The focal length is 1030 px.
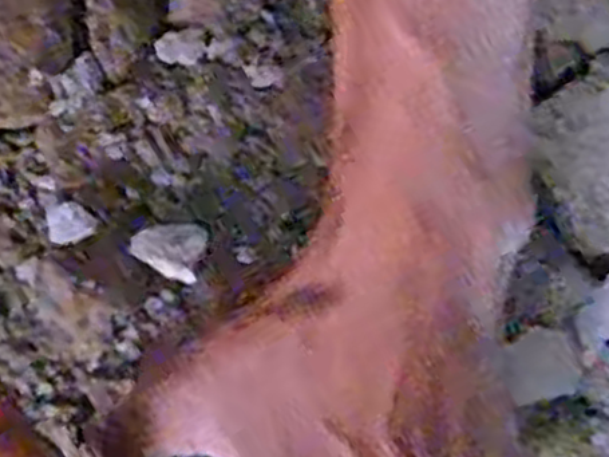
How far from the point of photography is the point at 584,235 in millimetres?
352

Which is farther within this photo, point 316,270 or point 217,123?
point 217,123

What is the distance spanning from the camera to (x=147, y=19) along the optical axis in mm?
428

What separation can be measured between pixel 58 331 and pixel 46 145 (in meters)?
0.077

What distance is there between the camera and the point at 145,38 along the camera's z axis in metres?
0.424

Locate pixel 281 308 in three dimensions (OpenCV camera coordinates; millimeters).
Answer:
(-6, 20, 262)

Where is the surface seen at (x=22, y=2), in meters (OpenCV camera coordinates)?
(-0.118, -0.095, 0.424)

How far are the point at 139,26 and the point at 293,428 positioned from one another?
8.77 inches

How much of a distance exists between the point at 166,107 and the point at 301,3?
7.4 cm

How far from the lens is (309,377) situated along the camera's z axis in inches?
10.22

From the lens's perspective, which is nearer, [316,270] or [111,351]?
[316,270]

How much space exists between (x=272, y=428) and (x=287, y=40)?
20.6 cm

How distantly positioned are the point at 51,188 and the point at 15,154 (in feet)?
0.073

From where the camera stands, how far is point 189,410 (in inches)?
10.86

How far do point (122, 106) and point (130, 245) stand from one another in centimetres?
6.4

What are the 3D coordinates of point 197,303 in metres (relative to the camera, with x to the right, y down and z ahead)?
(-0.038, 0.027, 0.370)

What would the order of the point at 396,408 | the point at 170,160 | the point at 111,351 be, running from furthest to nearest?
the point at 170,160 → the point at 111,351 → the point at 396,408

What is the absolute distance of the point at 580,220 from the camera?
348mm

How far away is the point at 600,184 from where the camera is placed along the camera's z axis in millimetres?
347

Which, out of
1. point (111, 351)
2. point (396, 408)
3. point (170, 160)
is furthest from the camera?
point (170, 160)

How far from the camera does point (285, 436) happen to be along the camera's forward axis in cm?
26.1

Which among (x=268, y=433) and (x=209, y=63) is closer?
(x=268, y=433)

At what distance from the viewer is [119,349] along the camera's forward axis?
0.364m
